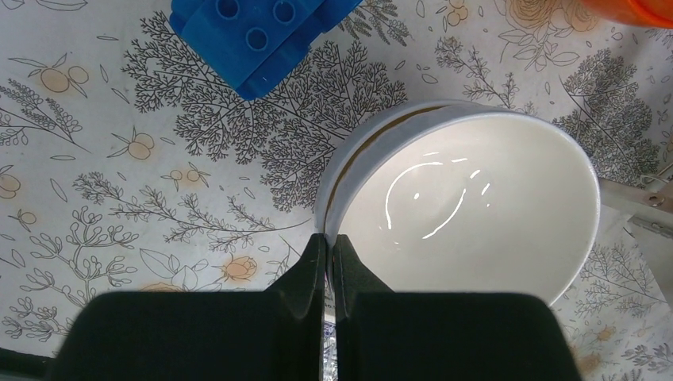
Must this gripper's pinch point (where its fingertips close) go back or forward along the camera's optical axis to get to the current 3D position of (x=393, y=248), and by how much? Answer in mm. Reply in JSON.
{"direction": "forward", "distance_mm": 37}

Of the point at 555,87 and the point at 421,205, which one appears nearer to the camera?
the point at 421,205

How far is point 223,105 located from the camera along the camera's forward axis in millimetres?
185

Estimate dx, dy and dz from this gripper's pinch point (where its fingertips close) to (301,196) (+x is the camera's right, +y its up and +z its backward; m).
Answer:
(-0.020, 0.017, -0.064)

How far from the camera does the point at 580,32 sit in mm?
218

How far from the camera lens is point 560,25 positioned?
21.3 cm

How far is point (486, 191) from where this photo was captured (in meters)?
0.178

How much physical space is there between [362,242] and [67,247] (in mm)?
167

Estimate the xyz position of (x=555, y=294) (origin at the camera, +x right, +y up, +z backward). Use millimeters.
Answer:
(102, -47, -158)

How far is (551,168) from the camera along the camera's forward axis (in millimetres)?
150

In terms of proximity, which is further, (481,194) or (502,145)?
(481,194)

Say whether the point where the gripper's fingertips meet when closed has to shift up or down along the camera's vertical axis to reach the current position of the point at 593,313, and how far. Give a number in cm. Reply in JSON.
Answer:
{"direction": "down", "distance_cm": 9.4}

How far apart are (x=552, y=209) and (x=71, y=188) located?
24.6cm

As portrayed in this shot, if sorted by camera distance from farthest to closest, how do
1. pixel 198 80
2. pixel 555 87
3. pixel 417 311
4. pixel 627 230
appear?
1. pixel 627 230
2. pixel 555 87
3. pixel 198 80
4. pixel 417 311

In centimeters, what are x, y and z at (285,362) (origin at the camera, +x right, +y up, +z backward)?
(-0.6, -2.0, -4.1)

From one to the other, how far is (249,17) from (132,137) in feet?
0.309

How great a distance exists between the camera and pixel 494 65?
0.212 meters

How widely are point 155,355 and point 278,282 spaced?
0.204 feet

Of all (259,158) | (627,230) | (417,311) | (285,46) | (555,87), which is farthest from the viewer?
(627,230)

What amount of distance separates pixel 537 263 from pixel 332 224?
0.109 metres

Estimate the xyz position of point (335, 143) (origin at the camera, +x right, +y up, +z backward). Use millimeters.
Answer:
(-2, 31, -206)

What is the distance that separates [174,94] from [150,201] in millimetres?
62

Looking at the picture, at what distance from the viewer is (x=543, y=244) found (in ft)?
0.541

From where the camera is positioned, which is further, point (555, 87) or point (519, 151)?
point (555, 87)

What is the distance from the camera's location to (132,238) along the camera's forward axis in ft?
0.651

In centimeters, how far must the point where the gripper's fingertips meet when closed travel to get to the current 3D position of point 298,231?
7.5

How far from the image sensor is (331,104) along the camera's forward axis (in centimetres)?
19.8
